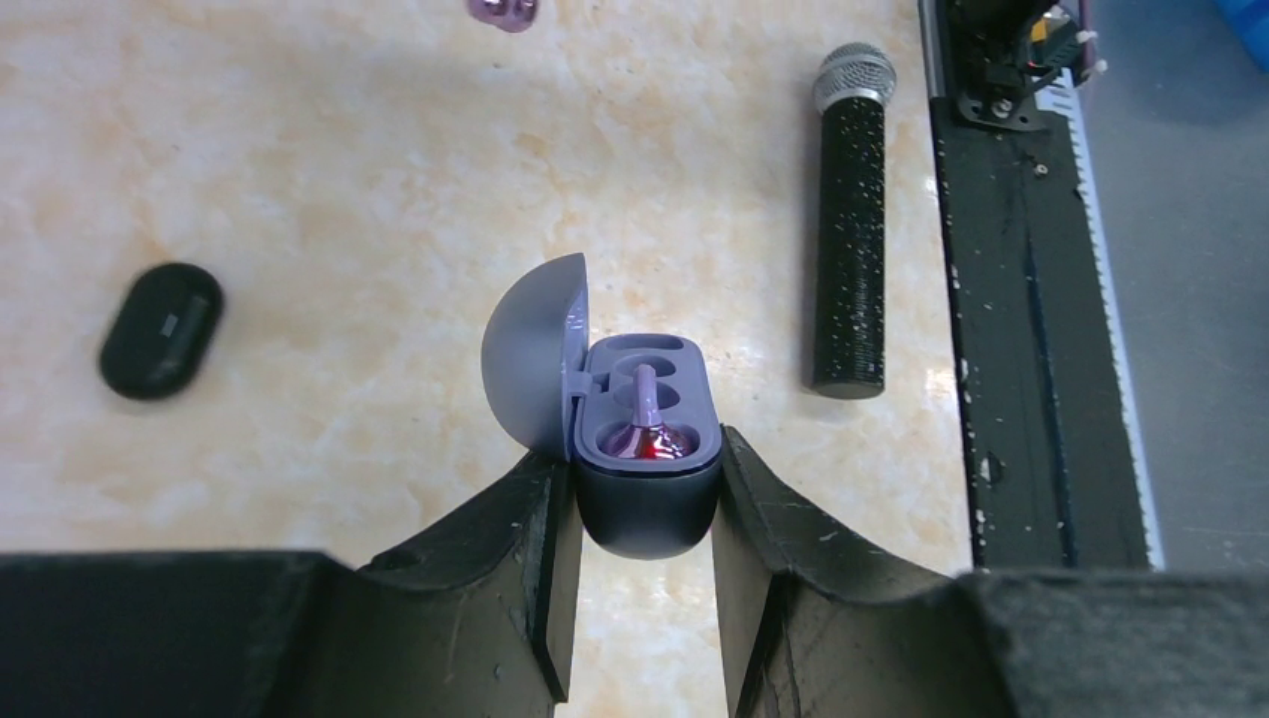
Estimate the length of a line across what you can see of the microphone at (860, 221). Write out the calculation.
Physical span ≈ 3.7 cm
Edges: (819, 221), (883, 221)
Apparent span = 883 − 819 = 64 px
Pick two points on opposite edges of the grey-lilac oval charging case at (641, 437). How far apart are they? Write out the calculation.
Physical span ≈ 6.1 cm
Edges: (516, 284), (710, 522)
Apparent span = √((710 − 516)² + (522 − 284)²) = 307 px
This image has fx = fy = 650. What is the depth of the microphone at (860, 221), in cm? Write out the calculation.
Distance from the camera = focal length × physical span ÷ apparent span = 650 × 3.7 ÷ 64 = 37.6 cm
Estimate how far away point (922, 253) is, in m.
0.428
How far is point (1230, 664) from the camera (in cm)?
3.1
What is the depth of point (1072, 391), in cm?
41.7
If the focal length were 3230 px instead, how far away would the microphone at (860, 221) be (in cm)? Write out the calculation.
Distance from the camera = focal length × physical span ÷ apparent span = 3230 × 3.7 ÷ 64 = 186.7 cm
